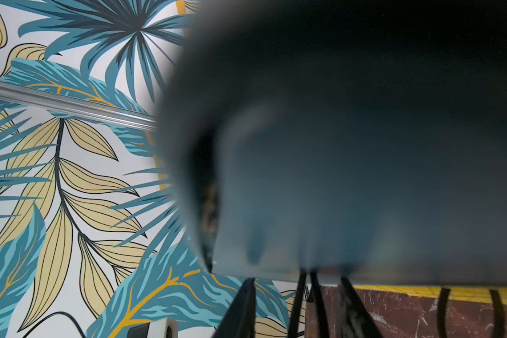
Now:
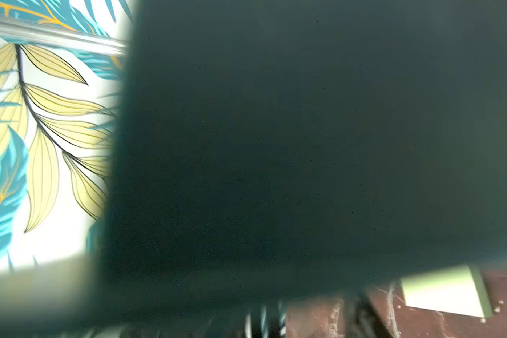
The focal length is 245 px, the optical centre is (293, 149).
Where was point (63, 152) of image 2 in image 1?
[79, 234]
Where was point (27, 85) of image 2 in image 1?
[61, 160]
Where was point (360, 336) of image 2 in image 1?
on the gripper
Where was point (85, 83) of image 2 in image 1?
[116, 159]
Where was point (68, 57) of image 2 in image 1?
[105, 132]
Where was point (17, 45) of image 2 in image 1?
[62, 119]
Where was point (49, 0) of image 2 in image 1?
[97, 84]
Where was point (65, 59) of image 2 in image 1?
[102, 134]
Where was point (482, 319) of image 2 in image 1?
out of view
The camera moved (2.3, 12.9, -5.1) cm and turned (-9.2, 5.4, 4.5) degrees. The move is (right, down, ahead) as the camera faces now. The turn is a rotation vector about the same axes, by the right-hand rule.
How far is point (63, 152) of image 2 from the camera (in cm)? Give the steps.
Same point in image 1: (79, 234)
Lens distortion: small, but non-square pixels can throw off triangulation
Depth: about 60.0 cm
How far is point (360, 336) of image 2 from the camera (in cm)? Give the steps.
Same point in image 1: it moves with the camera, so can't triangulate
Depth: about 8.2 cm
